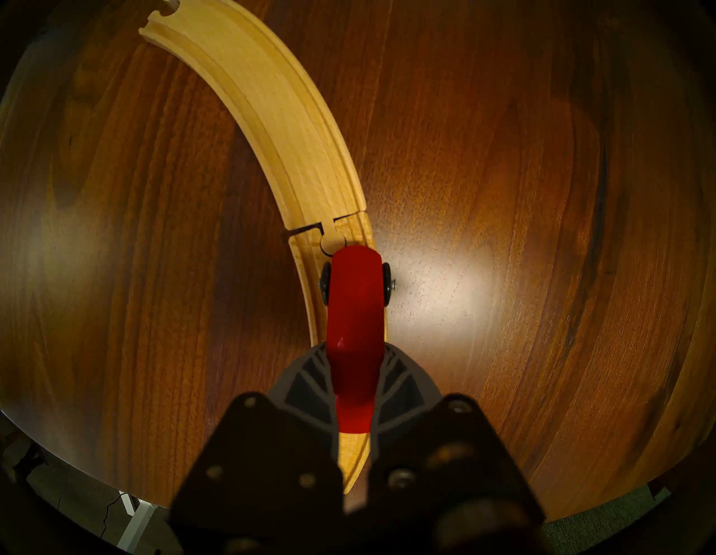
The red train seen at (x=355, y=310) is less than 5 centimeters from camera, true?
No
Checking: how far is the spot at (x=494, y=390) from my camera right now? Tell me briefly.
Somewhere near 16.2 centimeters.
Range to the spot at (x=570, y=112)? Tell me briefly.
Roughly 13.7 centimeters from the viewpoint.
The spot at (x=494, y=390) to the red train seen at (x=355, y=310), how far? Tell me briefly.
About 12.0 centimeters apart.
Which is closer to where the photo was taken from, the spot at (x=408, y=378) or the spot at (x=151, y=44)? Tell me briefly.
The spot at (x=408, y=378).
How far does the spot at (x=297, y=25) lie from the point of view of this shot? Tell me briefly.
Close to 12.1 centimeters.
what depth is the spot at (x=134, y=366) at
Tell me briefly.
14.5 centimeters from the camera.
